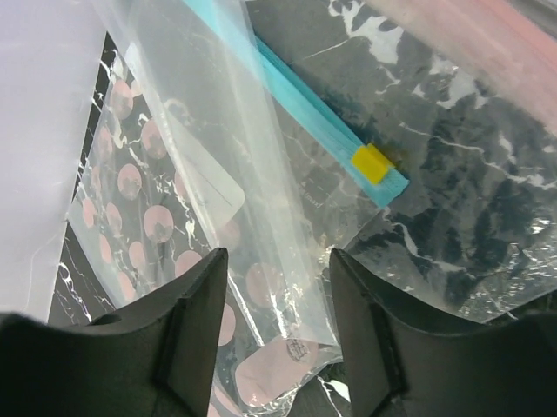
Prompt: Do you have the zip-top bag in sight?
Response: yes

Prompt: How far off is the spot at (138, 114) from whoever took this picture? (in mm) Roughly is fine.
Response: about 231 millimeters

